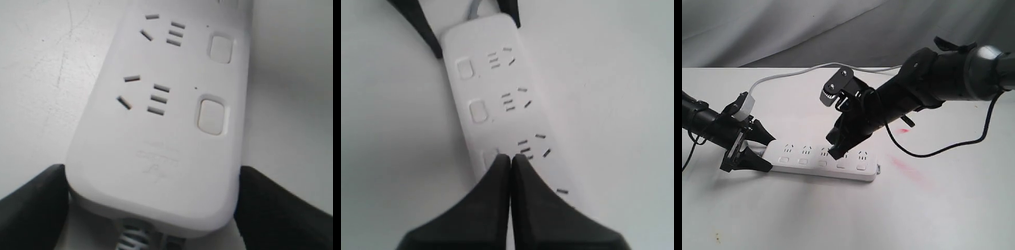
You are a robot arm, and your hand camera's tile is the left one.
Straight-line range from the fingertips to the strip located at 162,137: 3.1 centimeters.
